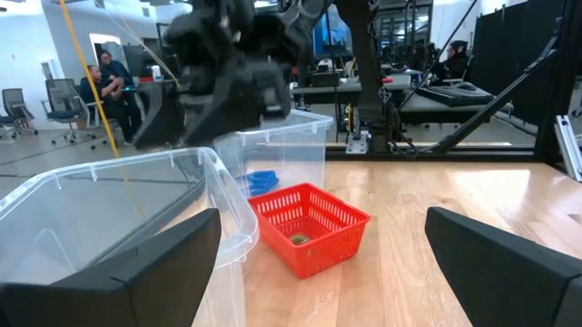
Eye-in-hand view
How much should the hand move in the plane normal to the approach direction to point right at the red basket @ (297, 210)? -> Left 0.5 cm; down 16.6 cm
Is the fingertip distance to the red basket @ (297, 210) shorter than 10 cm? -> No
